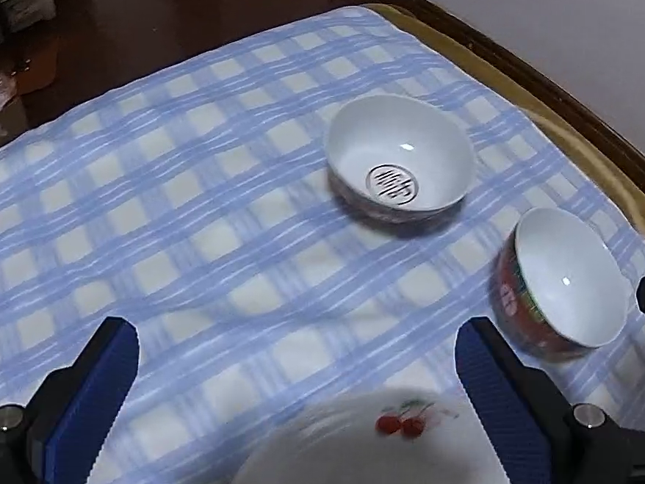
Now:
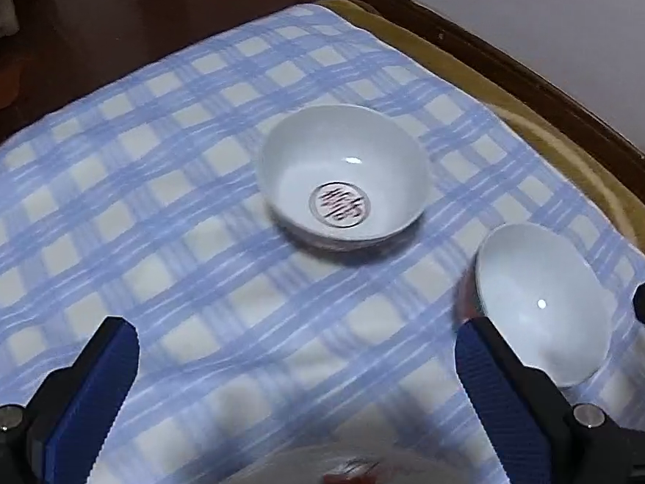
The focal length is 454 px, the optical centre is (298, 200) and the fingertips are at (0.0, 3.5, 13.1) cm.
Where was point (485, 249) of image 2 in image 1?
[521, 228]
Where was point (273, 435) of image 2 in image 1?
[332, 383]
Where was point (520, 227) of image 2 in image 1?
[551, 211]
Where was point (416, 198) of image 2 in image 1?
[461, 182]
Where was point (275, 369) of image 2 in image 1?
[334, 323]
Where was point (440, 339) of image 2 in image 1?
[478, 306]
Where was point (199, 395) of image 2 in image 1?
[265, 344]
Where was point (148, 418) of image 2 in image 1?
[214, 365]
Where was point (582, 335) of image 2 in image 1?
[602, 313]
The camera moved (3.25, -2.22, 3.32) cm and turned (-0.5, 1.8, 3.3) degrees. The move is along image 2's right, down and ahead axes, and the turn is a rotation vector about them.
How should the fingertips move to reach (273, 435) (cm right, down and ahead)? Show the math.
Match in image 1: (332, 383)
Lens distortion: too large to triangulate
Depth: about 22.6 cm
Right of the camera: about -1.4 cm
Down from the camera: about 13.0 cm
From the fingertips = (right, down, depth) - fingertips = (-1.4, 13.0, 22.6) - (0.0, 3.5, 13.1) = (-1.4, 9.5, 9.5) cm
Between the fingers? no
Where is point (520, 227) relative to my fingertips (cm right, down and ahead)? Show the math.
Match in image 1: (551, 211)
Lens distortion: too large to triangulate
Depth: about 26.8 cm
Right of the camera: about 14.3 cm
Down from the camera: about 1.7 cm
From the fingertips = (right, down, depth) - fingertips = (14.3, 1.7, 26.8) - (0.0, 3.5, 13.1) = (14.3, -1.8, 13.7) cm
Between the fingers? no
